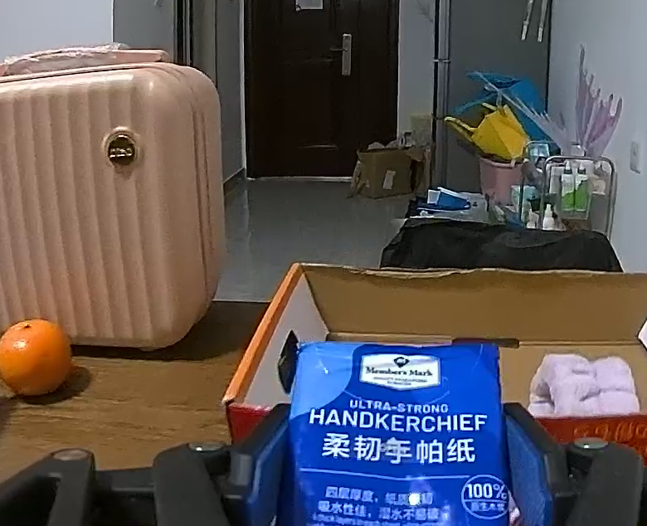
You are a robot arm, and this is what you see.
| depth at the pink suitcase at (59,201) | 18.5 in. |
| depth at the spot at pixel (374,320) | 21.0 in. |
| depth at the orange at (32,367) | 17.2 in. |
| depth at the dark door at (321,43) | 179.1 in. |
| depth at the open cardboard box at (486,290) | 20.1 in. |
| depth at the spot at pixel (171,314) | 19.6 in. |
